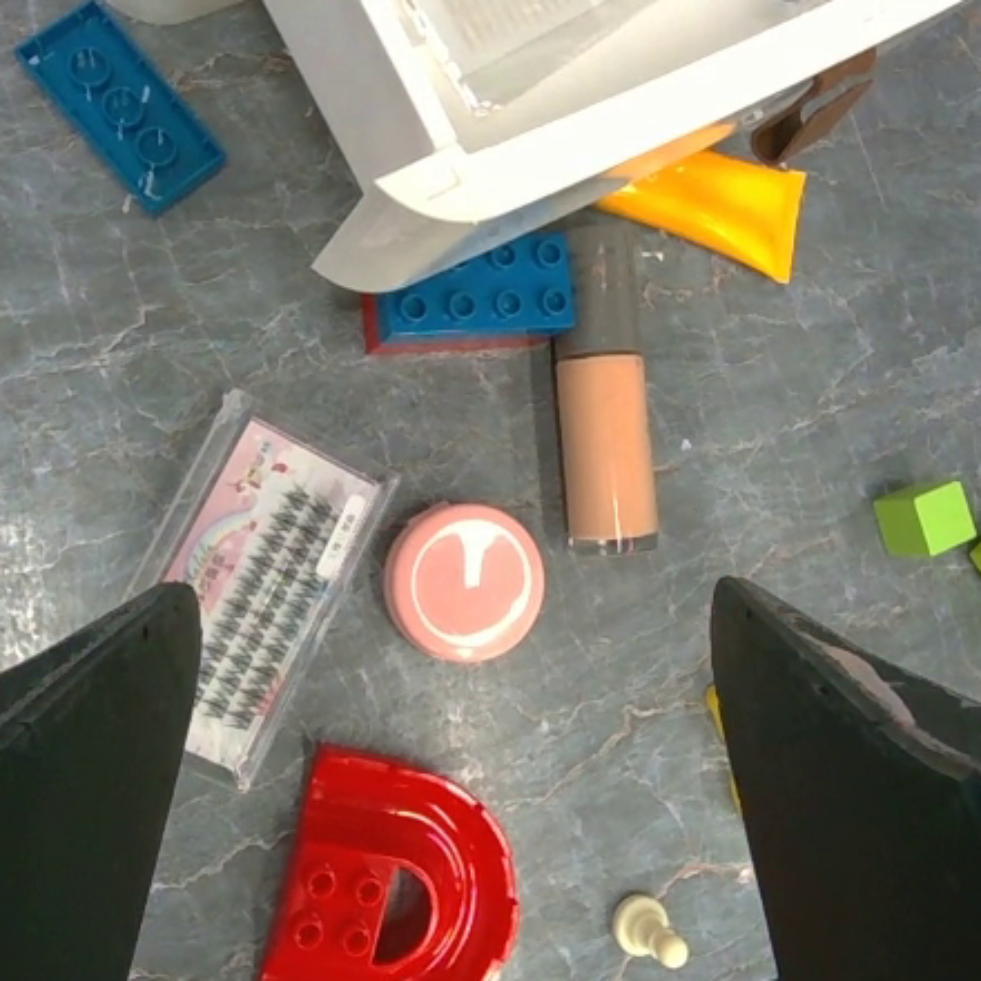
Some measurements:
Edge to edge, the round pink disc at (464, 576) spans 5.6 cm.
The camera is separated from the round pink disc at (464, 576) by 33.0 cm.
